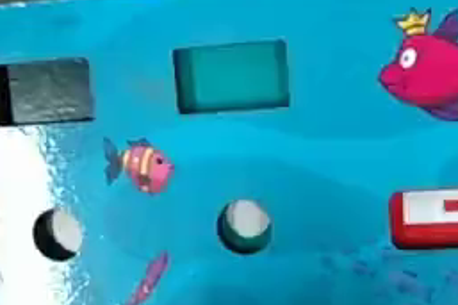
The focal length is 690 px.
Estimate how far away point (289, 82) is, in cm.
14.9
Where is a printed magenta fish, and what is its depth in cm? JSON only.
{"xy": [435, 72], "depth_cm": 14.4}
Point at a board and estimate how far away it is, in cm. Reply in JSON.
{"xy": [357, 164], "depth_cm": 14.9}
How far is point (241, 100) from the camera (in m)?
0.15
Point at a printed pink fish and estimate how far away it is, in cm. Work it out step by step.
Position in the image: (147, 164)
Endpoints: (108, 164), (174, 167)
Size in the image = √((174 − 108)² + (167 − 164)²) = 66 px
Actual size ≈ 1.5 cm
Depth = focal length × actual size ÷ size in the image = 690 × 1.5 ÷ 66 = 15.7 cm
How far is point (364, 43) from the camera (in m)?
0.14
